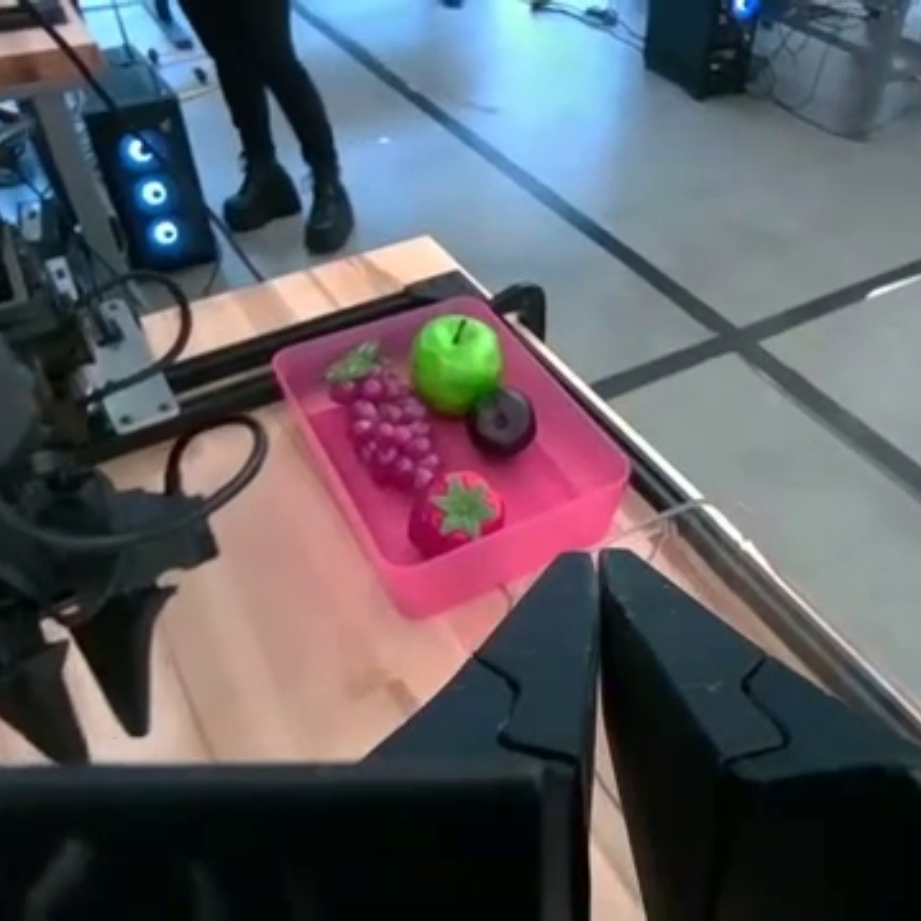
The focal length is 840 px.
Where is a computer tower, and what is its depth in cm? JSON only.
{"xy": [709, 65], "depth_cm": 333.0}
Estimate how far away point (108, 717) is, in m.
0.506
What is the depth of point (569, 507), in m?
0.562
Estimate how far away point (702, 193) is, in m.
2.854
